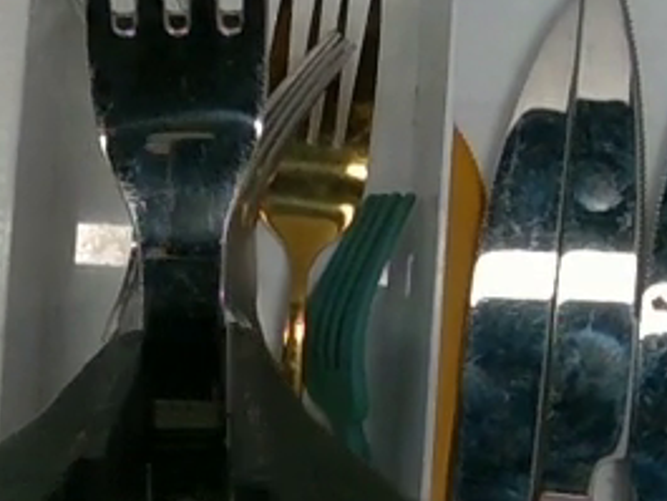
At what distance from the camera does pixel (401, 336) appear?
[A] 105 millimetres [B] 207 millimetres [C] 53 millimetres

B

Work out how far pixel (114, 250) is from the camera's viewpoint.
[A] 46 millimetres [B] 98 millimetres [C] 206 millimetres

C

Could you estimate how far pixel (147, 137) is from the camera?
[A] 128 millimetres [B] 231 millimetres

A

